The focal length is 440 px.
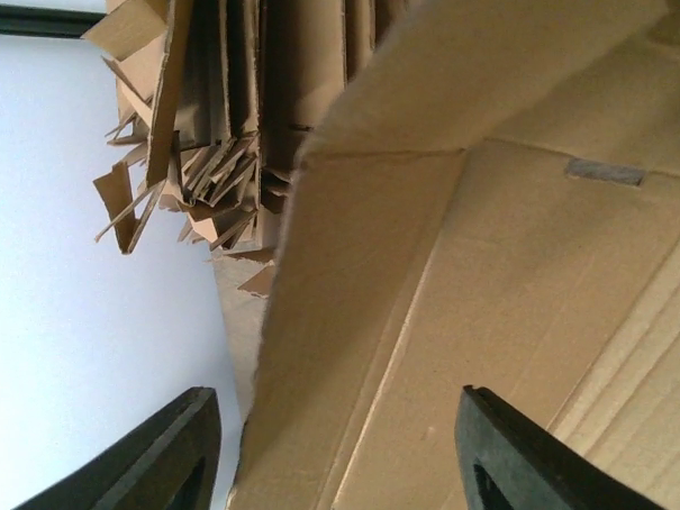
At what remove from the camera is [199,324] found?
0.72m

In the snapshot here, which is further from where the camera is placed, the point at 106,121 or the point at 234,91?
the point at 106,121

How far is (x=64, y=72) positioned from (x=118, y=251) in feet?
0.89

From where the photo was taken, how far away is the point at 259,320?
0.53 m

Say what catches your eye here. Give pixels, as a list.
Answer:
- box (446, 299)

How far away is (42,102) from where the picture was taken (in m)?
0.61

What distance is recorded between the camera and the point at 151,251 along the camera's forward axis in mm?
686

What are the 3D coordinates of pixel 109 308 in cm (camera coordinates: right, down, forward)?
(-34.9, 8.1, 65.5)

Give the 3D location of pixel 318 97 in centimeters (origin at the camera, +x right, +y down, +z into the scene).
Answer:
(-1.4, -10.1, 27.9)

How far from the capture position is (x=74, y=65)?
634 mm

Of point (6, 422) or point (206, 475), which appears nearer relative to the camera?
point (206, 475)

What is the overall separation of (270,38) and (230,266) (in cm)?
35.8

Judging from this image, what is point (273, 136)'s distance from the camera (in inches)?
11.89

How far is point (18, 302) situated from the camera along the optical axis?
23.50 inches

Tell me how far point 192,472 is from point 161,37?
0.28 meters

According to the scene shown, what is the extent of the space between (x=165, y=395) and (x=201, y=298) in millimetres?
165

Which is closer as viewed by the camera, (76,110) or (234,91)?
(234,91)

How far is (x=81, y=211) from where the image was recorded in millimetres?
637
